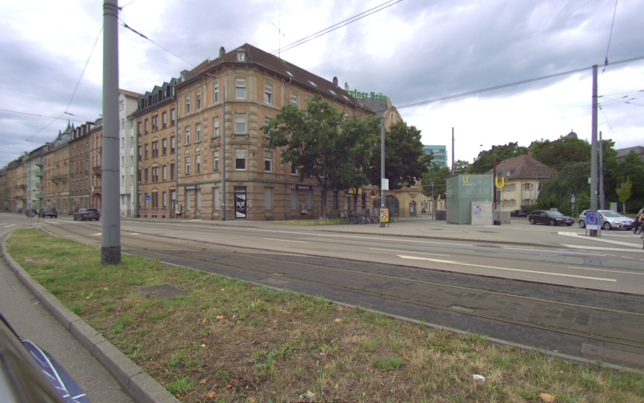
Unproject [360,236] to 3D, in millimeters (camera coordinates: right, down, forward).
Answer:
(2409, 1944, 18496)

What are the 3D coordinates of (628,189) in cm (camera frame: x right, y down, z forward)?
(3838, -134, 4125)

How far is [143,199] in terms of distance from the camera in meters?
46.3

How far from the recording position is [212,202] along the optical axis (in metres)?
35.1

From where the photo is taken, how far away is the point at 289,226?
88.7ft

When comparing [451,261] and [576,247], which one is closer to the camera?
[451,261]

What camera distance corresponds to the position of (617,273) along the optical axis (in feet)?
24.9

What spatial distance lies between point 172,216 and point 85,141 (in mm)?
36382

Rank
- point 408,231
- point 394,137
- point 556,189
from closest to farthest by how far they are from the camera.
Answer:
point 408,231 → point 394,137 → point 556,189

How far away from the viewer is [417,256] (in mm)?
10414

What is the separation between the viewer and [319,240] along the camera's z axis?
1559cm

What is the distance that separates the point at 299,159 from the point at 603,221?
20922 mm

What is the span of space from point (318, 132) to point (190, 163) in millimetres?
18810

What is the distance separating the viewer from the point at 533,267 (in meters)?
8.40

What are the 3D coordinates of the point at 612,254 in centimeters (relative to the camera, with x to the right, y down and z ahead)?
(1006, 178, 1139)

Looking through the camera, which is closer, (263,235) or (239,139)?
(263,235)

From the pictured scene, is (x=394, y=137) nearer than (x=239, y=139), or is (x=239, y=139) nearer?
(x=239, y=139)

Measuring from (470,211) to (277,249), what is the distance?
67.5 ft

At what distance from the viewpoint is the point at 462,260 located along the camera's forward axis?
961 cm

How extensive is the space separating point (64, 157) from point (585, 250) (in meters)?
89.7

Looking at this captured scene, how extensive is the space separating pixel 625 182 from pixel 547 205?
1140cm

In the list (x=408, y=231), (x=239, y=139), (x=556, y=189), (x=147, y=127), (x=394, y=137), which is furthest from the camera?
(x=556, y=189)

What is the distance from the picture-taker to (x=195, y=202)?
124ft
